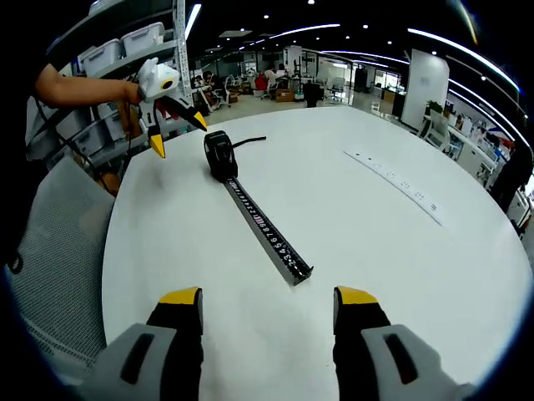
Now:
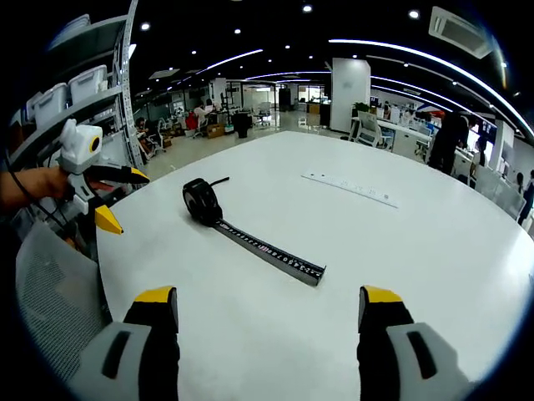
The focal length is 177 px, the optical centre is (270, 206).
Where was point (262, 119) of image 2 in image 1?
[334, 93]
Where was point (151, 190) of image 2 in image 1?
[190, 136]
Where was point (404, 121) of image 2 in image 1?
[474, 137]
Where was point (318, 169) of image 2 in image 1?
[367, 150]
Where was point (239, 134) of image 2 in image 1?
[308, 103]
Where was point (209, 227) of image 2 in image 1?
[220, 183]
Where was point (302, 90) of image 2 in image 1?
[379, 75]
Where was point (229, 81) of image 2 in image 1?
[304, 50]
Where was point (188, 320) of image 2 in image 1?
[156, 266]
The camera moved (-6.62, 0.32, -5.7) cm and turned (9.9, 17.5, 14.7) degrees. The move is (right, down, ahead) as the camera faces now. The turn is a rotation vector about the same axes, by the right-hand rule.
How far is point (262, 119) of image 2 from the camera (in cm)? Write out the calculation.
In image 1: (334, 93)
Lens distortion: too large to triangulate
Depth ≈ 489.6 cm
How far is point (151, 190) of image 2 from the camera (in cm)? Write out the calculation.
In image 1: (190, 136)
Lens distortion: too large to triangulate
Depth ≈ 49.4 cm
